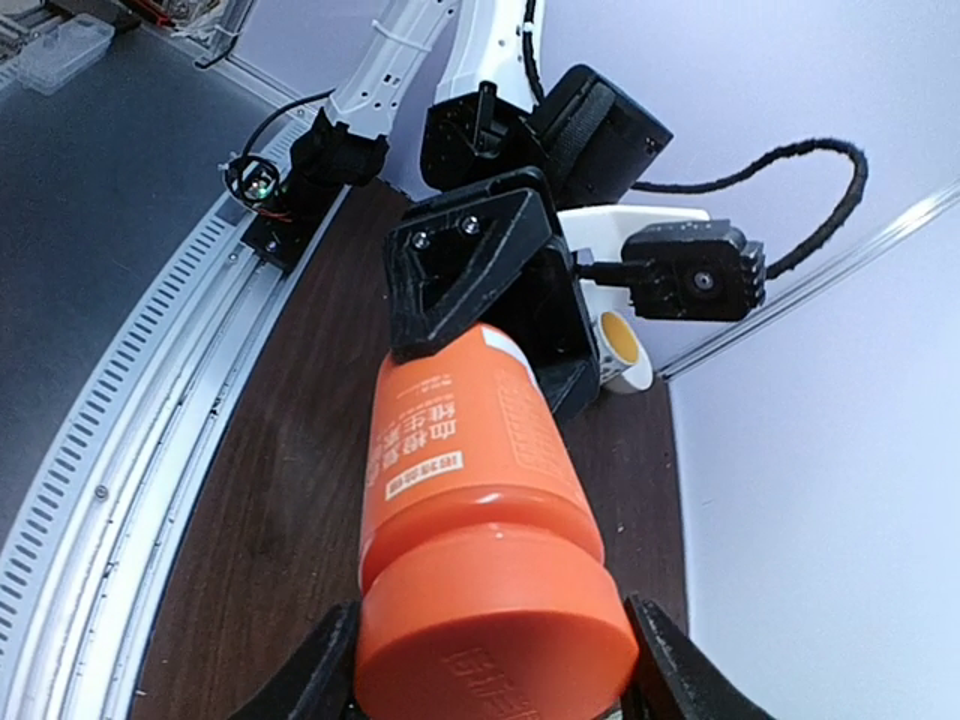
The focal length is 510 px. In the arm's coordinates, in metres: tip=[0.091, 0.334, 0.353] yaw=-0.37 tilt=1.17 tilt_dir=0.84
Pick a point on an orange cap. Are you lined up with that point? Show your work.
Orange cap: pixel (495, 621)
Spot straight below the gripper: (495, 628)
Gap right in the picture ≈ -0.020 m
Gap up in the picture ≈ -0.002 m
Picture right, in the arm's axes = (cos(yaw), sin(yaw)) = (cos(-0.37), sin(-0.37)) = (0.932, -0.362)
Picture up, in the arm's axes = (-sin(yaw), cos(yaw)) = (0.362, 0.932)
Move = gap right × picture right + gap up × picture up = -0.020 × (0.932, -0.362) + (-0.002) × (0.362, 0.932) = (-0.019, 0.005) m
Goal = tip + move = (0.091, 0.334) + (-0.019, 0.005) = (0.072, 0.339) m
Length of the move = √((-0.019)² + 0.005²) = 0.01965 m
Lined up (within 0.02 m)? 0.01965 < 0.02, so yes
